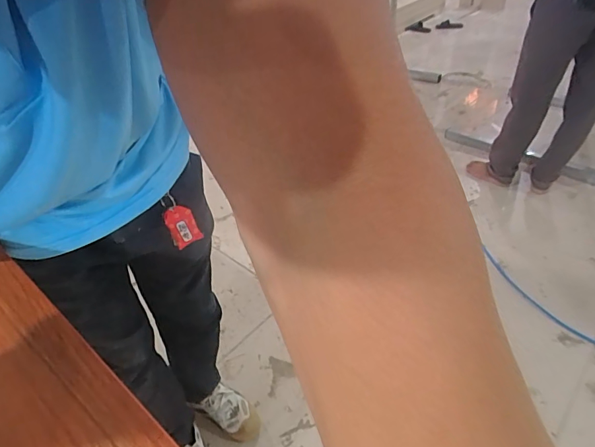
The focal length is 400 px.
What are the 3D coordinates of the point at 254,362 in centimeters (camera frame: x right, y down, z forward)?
(-13.8, 44.1, 125.4)

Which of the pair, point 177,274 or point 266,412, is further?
point 266,412

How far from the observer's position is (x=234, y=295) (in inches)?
57.26

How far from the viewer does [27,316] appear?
0.37 meters

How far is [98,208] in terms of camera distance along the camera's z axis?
1.729ft

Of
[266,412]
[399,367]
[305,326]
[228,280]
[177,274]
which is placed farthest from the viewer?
[228,280]

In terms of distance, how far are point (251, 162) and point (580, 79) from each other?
169.9 centimetres

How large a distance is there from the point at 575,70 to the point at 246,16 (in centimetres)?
163.4

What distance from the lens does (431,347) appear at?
0.10 meters

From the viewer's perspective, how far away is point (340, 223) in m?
0.10

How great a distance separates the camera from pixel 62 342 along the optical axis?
13.58 inches

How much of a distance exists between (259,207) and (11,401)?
318 millimetres

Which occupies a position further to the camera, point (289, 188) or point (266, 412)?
point (266, 412)

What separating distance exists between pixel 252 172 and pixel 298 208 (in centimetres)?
1.9

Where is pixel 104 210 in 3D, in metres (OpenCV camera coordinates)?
(-0.271, -0.018, 0.537)

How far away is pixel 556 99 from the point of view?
152.0 cm

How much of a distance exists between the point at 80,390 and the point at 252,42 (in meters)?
0.32

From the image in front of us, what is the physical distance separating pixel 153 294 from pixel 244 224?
0.76 metres

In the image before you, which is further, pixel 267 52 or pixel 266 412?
pixel 266 412

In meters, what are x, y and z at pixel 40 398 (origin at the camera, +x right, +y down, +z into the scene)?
(-0.206, 0.140, 0.304)

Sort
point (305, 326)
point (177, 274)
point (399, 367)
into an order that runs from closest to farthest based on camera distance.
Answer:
point (399, 367) < point (305, 326) < point (177, 274)

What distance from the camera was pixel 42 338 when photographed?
13.75 inches

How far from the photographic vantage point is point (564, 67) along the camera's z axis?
1.39 meters
